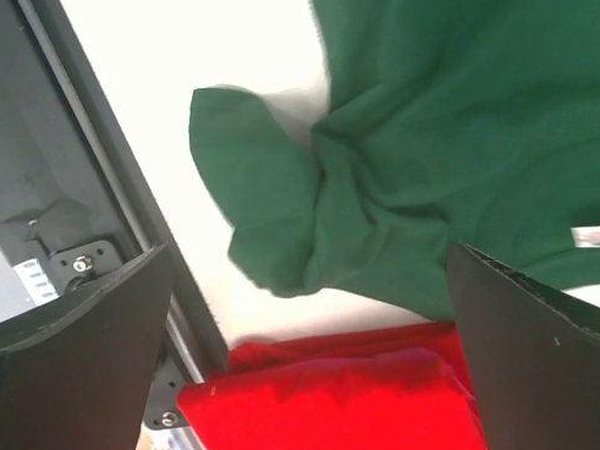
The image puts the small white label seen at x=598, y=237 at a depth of 30.7 centimeters.
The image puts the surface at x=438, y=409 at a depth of 30.7 centimeters.
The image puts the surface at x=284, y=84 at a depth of 31.8 centimeters.
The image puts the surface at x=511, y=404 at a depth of 10.6 centimeters.
